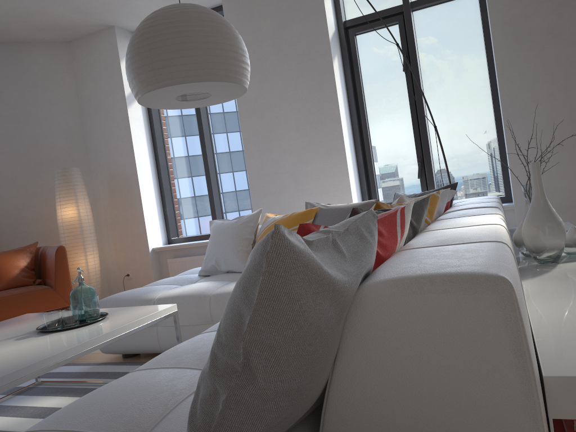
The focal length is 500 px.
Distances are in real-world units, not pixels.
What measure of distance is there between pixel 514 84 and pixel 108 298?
340cm

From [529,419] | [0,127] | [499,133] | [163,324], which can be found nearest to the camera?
[529,419]

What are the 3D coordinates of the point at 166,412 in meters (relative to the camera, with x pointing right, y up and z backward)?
(-0.30, -0.48, -1.22)

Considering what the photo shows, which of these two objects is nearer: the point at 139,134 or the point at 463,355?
the point at 463,355

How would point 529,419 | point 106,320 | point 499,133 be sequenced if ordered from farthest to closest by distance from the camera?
point 499,133, point 106,320, point 529,419

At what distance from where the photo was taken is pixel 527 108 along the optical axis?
386 cm

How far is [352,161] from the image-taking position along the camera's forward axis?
4.61m

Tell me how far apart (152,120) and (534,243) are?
4.60 meters

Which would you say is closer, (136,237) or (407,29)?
(407,29)

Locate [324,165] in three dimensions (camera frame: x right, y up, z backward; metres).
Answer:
(0.33, 0.46, -4.53)

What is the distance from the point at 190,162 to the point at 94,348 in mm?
3756

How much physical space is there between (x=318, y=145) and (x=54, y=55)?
3.20m

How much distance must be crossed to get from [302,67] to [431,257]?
380 cm

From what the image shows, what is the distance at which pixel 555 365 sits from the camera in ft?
3.14

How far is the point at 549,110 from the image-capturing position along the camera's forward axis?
381 centimetres

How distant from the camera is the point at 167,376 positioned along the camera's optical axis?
57.5 inches

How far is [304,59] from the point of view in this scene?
178 inches

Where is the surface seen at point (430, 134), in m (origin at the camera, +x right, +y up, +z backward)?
(1.31, 0.76, -4.60)

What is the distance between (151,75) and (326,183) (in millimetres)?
2543

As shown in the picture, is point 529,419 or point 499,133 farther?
point 499,133

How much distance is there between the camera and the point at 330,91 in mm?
4453

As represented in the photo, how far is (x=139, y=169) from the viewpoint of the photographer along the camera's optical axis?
5369mm

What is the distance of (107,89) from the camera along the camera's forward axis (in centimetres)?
539
